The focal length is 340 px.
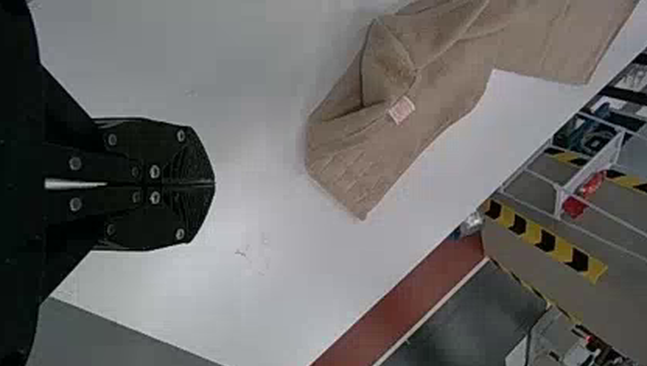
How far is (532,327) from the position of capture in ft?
17.567

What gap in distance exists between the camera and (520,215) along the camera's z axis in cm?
222.6

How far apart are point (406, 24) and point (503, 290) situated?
13.415 ft

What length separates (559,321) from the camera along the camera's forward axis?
567.8 cm

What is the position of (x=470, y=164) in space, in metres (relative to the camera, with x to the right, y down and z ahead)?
(0.252, -0.032, 0.573)

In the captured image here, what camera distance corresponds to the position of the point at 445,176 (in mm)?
552

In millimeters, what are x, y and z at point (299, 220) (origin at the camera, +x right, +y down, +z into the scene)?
(-30, 47, 425)

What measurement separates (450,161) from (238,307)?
0.383 metres

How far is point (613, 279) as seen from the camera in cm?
180.4

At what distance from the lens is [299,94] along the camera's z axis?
34.2 centimetres

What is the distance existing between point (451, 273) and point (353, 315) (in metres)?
2.463

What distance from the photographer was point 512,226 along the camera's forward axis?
7.275 feet

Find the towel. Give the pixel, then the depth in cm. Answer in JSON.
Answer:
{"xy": [426, 97], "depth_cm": 44.1}

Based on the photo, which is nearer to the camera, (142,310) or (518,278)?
(142,310)

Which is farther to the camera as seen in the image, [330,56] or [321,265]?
[321,265]

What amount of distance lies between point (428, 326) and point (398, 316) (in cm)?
57.8

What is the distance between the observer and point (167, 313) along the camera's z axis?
0.383m

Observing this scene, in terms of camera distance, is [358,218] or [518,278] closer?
[358,218]
